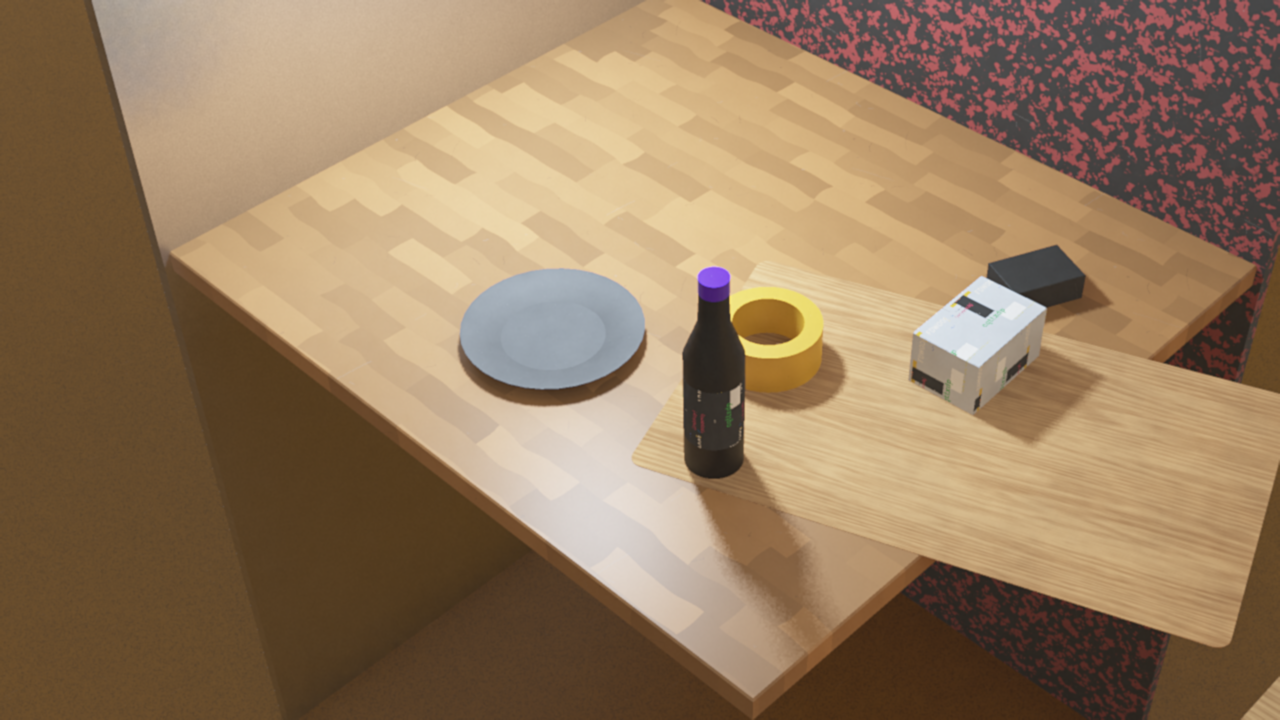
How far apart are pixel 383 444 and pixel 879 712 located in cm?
84.0

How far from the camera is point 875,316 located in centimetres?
185.4

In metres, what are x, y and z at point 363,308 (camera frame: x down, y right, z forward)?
(-0.057, -0.306, 1.890)

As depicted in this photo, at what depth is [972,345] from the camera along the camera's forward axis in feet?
5.624

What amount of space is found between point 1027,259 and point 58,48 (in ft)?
9.530

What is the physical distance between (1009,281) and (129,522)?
168.1 centimetres

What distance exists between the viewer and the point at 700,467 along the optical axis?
1671 mm

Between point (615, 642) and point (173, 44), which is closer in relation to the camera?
point (173, 44)

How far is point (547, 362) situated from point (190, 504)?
1320 mm

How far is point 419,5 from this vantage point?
81.74 inches

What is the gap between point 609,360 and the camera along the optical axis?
1.794 m

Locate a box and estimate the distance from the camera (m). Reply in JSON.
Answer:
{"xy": [1040, 276], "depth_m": 1.846}

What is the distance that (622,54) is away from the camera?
2.271 m

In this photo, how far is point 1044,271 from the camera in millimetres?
1852

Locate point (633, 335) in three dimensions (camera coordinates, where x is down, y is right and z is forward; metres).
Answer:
(-0.026, -0.007, 1.821)

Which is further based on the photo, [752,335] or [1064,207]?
[1064,207]

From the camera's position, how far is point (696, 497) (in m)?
1.660

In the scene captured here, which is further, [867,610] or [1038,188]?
[1038,188]
